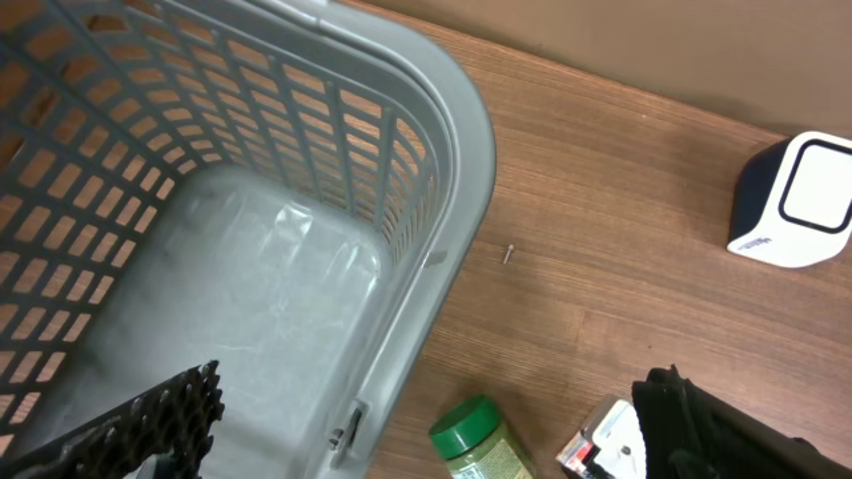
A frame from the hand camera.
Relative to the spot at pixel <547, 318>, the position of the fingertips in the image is lower.
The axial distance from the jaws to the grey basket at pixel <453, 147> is 11.7 cm.
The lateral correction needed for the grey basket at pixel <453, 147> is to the right.
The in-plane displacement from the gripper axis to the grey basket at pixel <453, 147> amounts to 1.2 cm right and 2.6 cm up.
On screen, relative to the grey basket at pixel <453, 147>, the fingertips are lower.
